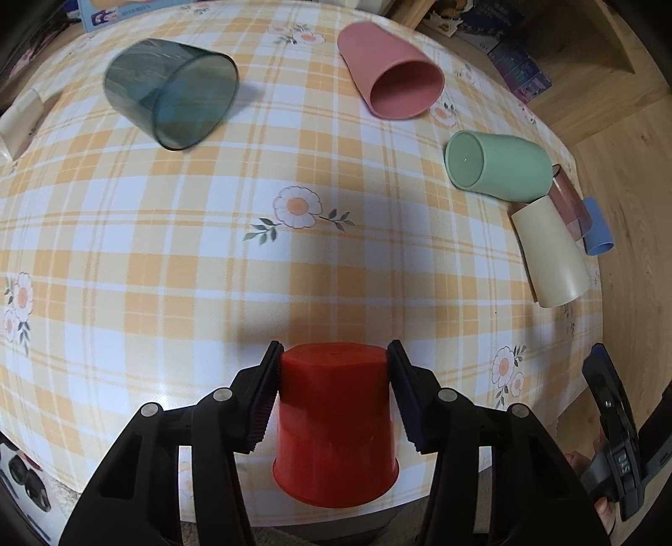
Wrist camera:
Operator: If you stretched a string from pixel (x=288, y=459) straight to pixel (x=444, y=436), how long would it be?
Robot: 6.2 cm.
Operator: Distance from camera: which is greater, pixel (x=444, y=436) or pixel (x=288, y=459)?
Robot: Pixel (x=288, y=459).
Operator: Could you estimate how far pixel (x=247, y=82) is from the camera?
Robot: 16.4 cm.
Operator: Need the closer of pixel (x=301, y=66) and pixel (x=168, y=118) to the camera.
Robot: Pixel (x=168, y=118).
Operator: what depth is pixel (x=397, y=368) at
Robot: 9.6 cm.
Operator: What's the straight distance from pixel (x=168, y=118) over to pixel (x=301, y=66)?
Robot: 15.0 cm.
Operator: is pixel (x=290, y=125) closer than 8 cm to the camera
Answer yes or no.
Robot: No.
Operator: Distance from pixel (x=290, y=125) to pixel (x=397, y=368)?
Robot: 17.7 cm.
